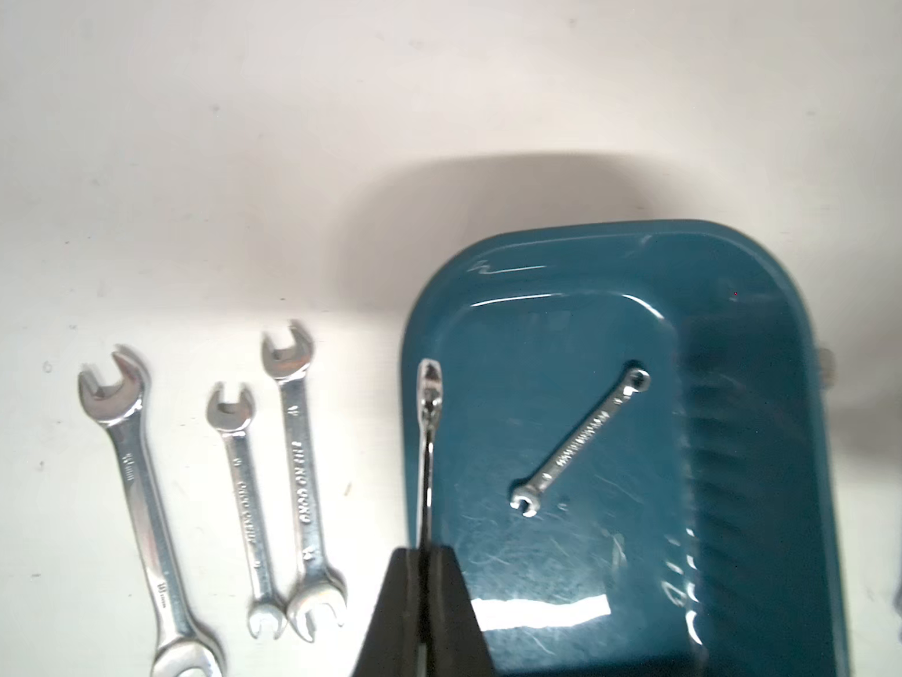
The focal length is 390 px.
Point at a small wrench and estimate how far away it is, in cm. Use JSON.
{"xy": [575, 442], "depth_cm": 20.9}
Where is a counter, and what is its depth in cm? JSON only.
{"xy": [115, 181], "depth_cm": 20.9}
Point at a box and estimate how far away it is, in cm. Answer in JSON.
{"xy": [748, 482], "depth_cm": 18.5}
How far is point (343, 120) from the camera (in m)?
0.215
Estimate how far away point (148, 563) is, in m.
0.202
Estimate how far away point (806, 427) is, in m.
0.159
